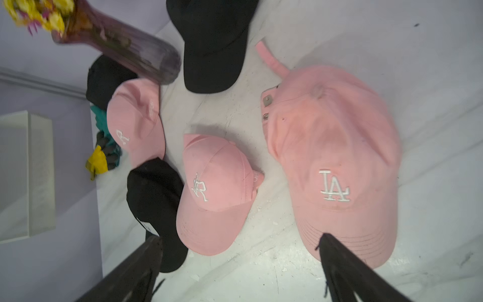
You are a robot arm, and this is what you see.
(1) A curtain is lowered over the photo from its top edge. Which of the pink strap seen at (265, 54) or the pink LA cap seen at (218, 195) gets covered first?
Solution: The pink strap.
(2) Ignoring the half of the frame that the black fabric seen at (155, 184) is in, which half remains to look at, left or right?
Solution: Right.
